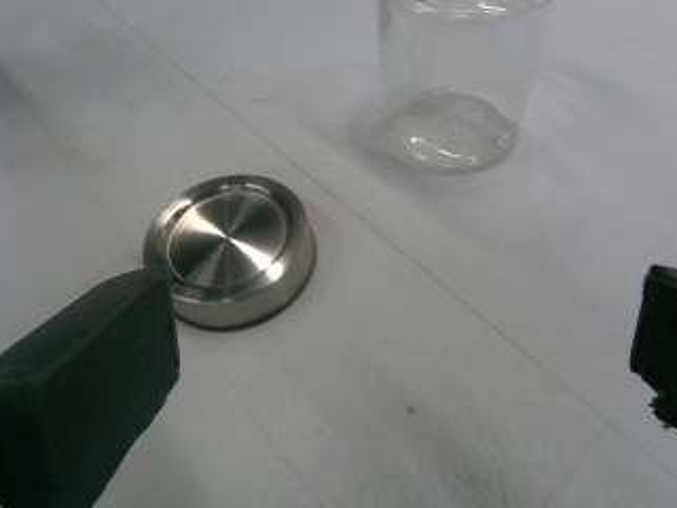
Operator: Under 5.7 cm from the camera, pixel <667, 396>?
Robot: no
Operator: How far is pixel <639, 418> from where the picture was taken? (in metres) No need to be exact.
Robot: Looks like 0.15 m.
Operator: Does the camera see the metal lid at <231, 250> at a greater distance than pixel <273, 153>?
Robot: no
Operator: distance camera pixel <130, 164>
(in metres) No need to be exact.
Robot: Pixel <130, 164> sits about 0.26 m away.
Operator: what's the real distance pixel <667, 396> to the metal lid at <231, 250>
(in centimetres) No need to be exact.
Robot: It's about 16 cm.
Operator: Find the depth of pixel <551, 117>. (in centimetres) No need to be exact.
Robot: About 25 cm from the camera.
